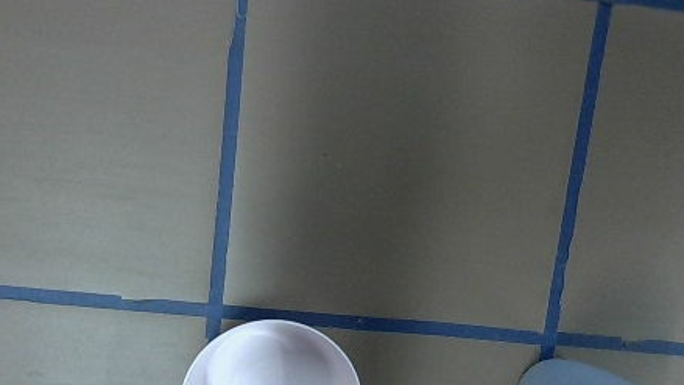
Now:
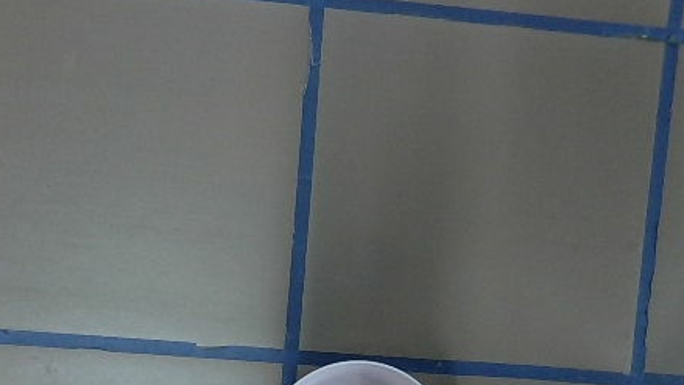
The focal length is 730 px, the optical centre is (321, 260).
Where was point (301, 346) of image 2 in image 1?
[225, 301]
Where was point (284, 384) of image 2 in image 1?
[207, 337]
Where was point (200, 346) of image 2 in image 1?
[125, 299]
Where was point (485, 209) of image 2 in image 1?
[409, 170]
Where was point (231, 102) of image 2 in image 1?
[153, 54]
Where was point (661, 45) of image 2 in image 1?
[594, 5]
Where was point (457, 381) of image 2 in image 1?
[375, 336]
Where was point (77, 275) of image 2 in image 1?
[0, 226]
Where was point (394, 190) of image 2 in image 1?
[319, 149]
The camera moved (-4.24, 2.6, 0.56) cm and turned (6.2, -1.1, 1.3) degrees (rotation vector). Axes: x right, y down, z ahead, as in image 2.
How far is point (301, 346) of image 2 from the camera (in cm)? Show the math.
In image 1: (225, 301)
Lens distortion: small
Corrected for the turn = (225, 301) rotated by (-6.2, 1.1, -1.3) degrees = (240, 383)
Parallax in x = 240 − 301 = -61 px
Pixels from centre = 240 − 321 = -81 px
Depth = (focal length × move right − pixels from centre × move ahead) ÷ parallax = (730 × (-4.24) − (-81) × 0.56) ÷ (-61) = (-3095.2 − (-45.36)) ÷ (-61) = -3049.84 ÷ (-61) = 50.0 cm
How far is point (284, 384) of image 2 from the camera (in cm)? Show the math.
In image 1: (207, 337)
Lens distortion: small
Corrected for the turn = (207, 337) rotated by (-6.2, 1.1, -1.3) degrees = (222, 420)
Parallax in x = 222 − 284 = -62 px
Pixels from centre = 222 − 321 = -99 px
Depth = (focal length × move right − pixels from centre × move ahead) ÷ parallax = (730 × (-4.24) − (-99) × 0.56) ÷ (-62) = (-3095.2 − (-55.44)) ÷ (-62) = -3039.76 ÷ (-62) = 49.0 cm
